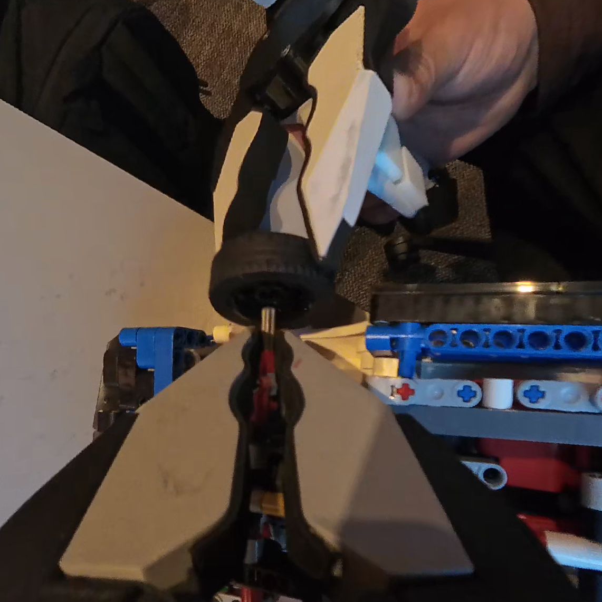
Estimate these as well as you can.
### Taking depth into account, what's the distance between the spot at pixel (x=71, y=53) and the spot at pixel (x=402, y=208)? Reply in plain English.
About 541 millimeters apart.

### Taking depth into account, what's the distance between the spot at pixel (x=517, y=542) and the spot at pixel (x=407, y=79)? Reply in plain English.
About 180 millimeters apart.

### Taking depth into account, what's the distance between the spot at pixel (x=260, y=150) and the spot at pixel (x=571, y=533)? Reply in plain English.
About 179 millimeters apart.

### What distance separates the spot at pixel (x=517, y=542) from the camera? Reply in plain English.
Roughly 65 millimeters.

### Is the spot at pixel (x=477, y=561) nearer the camera than the spot at pixel (x=407, y=79), or is it the reverse? Reply in plain English.
The spot at pixel (x=477, y=561), by the look of it.

### Is it more than 100 millimeters from the camera to the spot at pixel (x=260, y=150)? (yes/no)
yes

